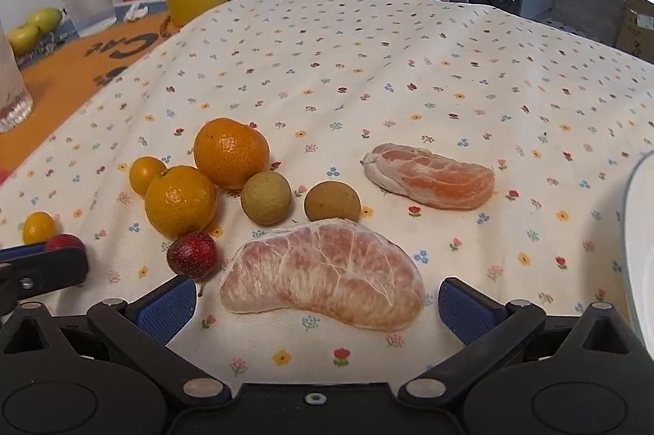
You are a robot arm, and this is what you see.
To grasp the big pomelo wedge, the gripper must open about 4.2 centimetres.
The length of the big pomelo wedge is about 8.5 centimetres.
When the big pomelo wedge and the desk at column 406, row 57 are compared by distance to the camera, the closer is the big pomelo wedge.
